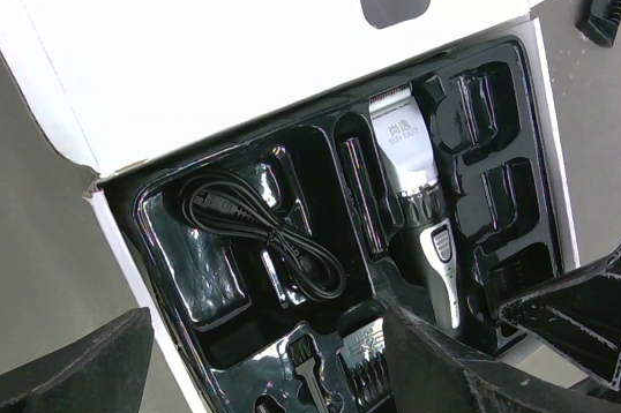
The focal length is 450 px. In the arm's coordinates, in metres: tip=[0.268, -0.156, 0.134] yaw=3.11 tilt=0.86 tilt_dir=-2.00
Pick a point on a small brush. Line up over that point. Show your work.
Small brush: pixel (301, 353)
Going straight down, the gripper lands at: (186, 279)
Gap right in the picture: about 0.051 m
Gap up in the picture: about -0.037 m
Picture right, in the arm's axes = (cos(yaw), sin(yaw)) = (cos(3.11), sin(3.11)) = (-1.000, 0.032)
Picture up, in the arm's axes = (-sin(yaw), cos(yaw)) = (-0.032, -1.000)
Move = gap right * picture right + gap up * picture up = 0.051 * (-1.000, 0.032) + (-0.037) * (-0.032, -1.000) = (-0.050, 0.039) m
Target = tip + move = (0.268, -0.156) + (-0.050, 0.039) = (0.218, -0.117) m
Distance to move = sqrt((-0.050)^2 + 0.039^2) = 0.063 m
Lined up before moving (within 0.02 m)? 0.063 >= 0.02, so no
